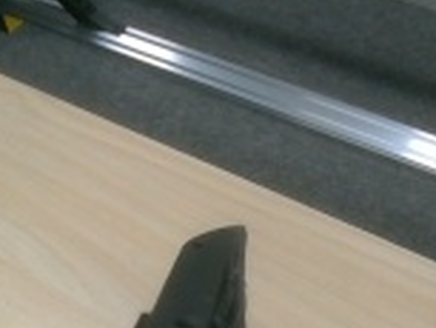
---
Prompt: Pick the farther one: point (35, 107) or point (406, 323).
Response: Point (35, 107)

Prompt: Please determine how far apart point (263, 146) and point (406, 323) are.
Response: 0.894m

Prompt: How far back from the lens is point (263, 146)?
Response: 1.208m

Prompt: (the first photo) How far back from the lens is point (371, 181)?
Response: 1.139m

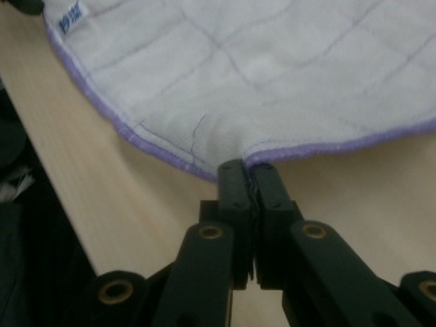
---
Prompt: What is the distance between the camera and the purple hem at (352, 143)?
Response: 0.143m

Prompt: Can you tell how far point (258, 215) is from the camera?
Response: 0.082m

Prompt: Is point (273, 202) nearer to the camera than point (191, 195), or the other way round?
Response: Point (273, 202)

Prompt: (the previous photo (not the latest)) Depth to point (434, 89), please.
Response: 1.266m

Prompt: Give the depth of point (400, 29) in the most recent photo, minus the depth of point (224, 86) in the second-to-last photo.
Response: -1.099m

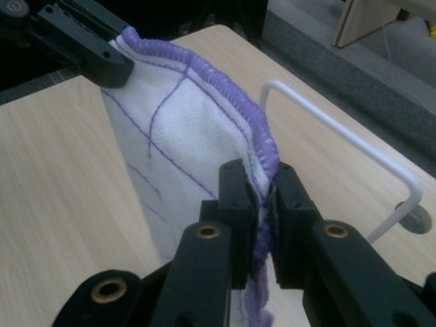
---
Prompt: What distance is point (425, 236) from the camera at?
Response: 0.379m

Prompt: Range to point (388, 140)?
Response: 1.274m

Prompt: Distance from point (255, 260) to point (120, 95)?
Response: 0.100m

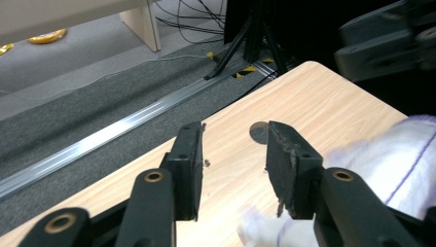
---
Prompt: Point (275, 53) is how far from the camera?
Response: 1.300m

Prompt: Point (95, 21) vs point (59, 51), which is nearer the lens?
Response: Point (59, 51)

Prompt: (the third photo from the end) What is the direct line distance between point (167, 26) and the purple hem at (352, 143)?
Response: 0.154m

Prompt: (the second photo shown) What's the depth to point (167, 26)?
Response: 0.214m

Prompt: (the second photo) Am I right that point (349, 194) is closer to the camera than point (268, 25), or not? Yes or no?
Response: Yes

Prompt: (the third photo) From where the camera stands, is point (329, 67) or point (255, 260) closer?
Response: Point (255, 260)

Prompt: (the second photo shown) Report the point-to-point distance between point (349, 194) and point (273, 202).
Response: 0.104m

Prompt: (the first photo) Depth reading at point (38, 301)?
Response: 0.354m

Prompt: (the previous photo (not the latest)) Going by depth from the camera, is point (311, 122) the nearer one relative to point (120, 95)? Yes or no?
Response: No

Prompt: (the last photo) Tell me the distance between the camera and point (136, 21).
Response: 1.526m

